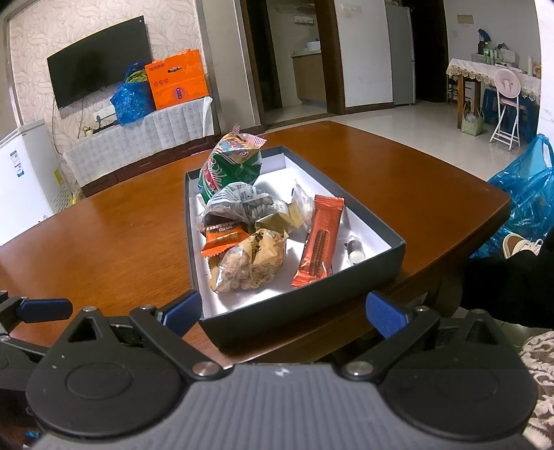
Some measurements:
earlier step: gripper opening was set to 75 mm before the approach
### In terms of depth, which comes first from the camera: the TV near column 99, row 78 or the orange wrapped bar near column 320, row 242?
the orange wrapped bar

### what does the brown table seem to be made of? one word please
wood

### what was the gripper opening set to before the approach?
the gripper opening was set to 75 mm.

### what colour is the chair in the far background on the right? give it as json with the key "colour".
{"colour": "pink"}

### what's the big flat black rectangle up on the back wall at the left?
it looks like a wall-mounted tv screen.

### how far away is the small orange packet near column 223, row 238 from the camera in this shot
(in centimetres) Round it.
26cm

### Tell me: the green snack bag near column 230, row 169 or the tan nut bag near column 252, row 263, which is nearer the camera?
the tan nut bag

### Compared with the orange box near column 177, row 83, is the dark grey box near column 300, row 301 farther from the camera? Yes or no?
no

